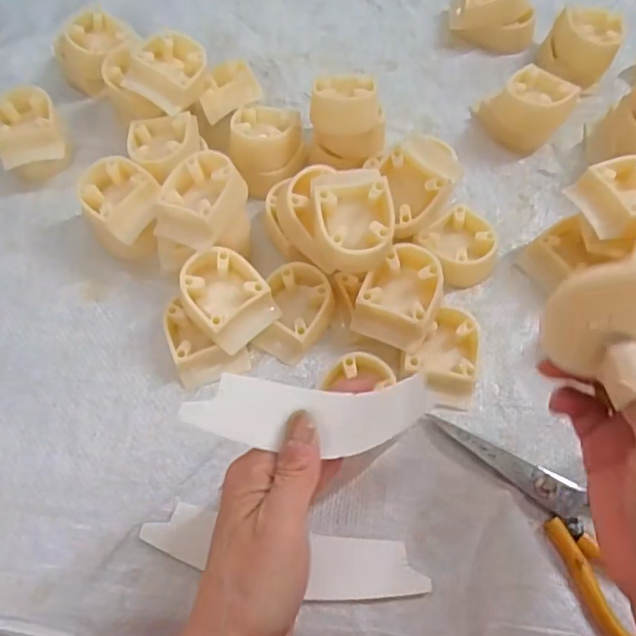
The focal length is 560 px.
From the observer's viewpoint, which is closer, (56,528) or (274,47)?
(56,528)

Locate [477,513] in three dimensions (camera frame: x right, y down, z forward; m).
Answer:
(0.091, 0.112, 0.321)

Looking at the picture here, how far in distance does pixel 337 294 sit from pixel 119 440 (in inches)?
6.61

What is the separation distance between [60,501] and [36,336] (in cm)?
11.6

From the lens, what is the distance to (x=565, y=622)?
0.977 ft

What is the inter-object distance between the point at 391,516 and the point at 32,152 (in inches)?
14.19

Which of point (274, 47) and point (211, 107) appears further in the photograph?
point (274, 47)

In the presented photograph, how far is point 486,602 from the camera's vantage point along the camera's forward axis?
30.1 cm

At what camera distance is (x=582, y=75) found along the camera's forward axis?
0.475 m

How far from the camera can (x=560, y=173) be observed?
440 millimetres

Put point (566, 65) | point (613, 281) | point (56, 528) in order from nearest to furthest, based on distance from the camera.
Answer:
point (613, 281) → point (56, 528) → point (566, 65)

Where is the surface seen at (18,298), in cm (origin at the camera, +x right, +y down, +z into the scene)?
(-20.8, -1.3, 38.5)

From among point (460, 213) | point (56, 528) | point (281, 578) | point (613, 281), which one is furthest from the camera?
point (460, 213)

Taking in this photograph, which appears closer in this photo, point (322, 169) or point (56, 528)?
point (56, 528)

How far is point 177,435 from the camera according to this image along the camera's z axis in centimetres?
34.3

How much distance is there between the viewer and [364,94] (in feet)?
1.299

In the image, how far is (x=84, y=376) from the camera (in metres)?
0.361

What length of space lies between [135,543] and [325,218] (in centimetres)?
22.0

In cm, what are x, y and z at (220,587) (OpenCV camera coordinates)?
(-4.1, 11.2, 22.9)

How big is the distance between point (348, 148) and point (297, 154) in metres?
0.042

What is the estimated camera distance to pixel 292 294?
1.248 ft

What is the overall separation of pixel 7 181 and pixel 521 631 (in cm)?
46.0

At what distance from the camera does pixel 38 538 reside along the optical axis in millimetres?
309
